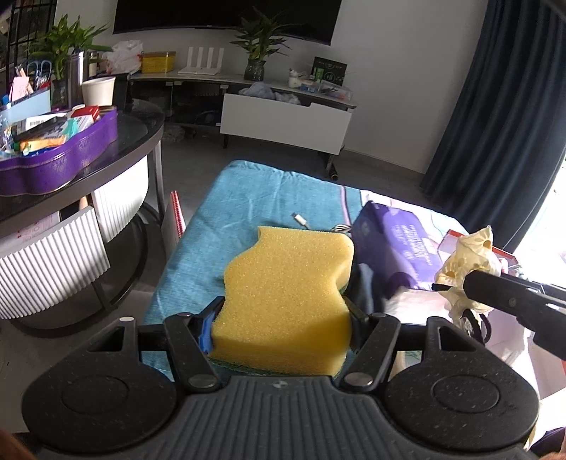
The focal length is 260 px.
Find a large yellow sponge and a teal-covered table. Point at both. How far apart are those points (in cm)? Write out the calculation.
Large yellow sponge: at (288, 287), depth ≈ 13.2 cm
Teal-covered table: at (226, 219), depth ≈ 38.2 cm
Gap in the image plane ≈ 10.0 cm
Depth gap = 38.2 - 13.2 = 25.0 cm
Total distance = sqrt(gap in the image plane^2 + depth gap^2) = sqrt(10.0^2 + 25.0^2) = 26.9 cm
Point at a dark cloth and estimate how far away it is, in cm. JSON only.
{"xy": [366, 287], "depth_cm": 25.2}
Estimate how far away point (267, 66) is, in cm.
130.8
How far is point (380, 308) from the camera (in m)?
0.247
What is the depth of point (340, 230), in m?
0.400
